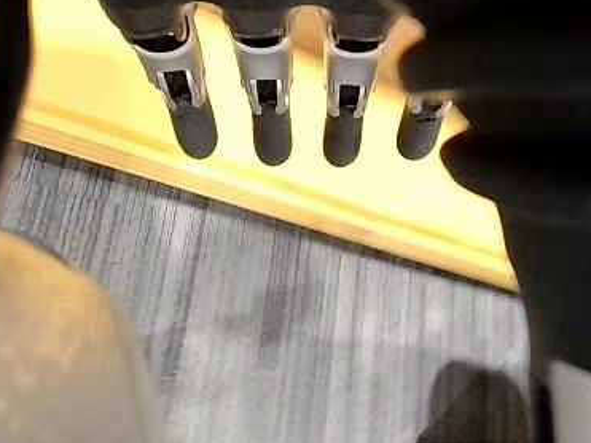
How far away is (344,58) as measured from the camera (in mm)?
131

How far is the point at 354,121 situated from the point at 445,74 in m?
0.105

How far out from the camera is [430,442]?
64.6cm

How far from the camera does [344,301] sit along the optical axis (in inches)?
24.70

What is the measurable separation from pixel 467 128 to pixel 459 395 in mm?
703

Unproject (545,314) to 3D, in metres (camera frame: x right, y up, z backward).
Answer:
(0.034, -0.013, -0.065)

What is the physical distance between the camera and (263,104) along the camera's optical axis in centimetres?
16.7

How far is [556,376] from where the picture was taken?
0.069m

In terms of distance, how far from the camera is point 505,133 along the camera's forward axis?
6.1 centimetres

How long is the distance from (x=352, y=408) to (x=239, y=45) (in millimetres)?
548

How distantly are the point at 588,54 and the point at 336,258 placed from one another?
1.952 ft

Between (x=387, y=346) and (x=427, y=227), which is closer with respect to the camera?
(x=427, y=227)

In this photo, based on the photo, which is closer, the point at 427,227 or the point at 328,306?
the point at 427,227

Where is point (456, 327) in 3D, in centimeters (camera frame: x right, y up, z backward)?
(23.9, -15.8, -70.7)

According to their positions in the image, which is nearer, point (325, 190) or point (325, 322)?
point (325, 190)

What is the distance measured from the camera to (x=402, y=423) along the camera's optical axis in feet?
2.066

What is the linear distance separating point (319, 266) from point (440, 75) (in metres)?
0.564

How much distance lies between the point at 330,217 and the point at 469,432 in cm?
43.3

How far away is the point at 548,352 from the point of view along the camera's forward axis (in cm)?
6.8

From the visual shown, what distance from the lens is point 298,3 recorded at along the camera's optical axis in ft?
0.298

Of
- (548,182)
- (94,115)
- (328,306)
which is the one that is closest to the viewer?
(548,182)

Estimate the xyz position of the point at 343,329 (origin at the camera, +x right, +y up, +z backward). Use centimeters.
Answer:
(6.2, -14.0, -61.8)

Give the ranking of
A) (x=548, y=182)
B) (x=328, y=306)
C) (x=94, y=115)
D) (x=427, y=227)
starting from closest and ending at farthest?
1. (x=548, y=182)
2. (x=94, y=115)
3. (x=427, y=227)
4. (x=328, y=306)
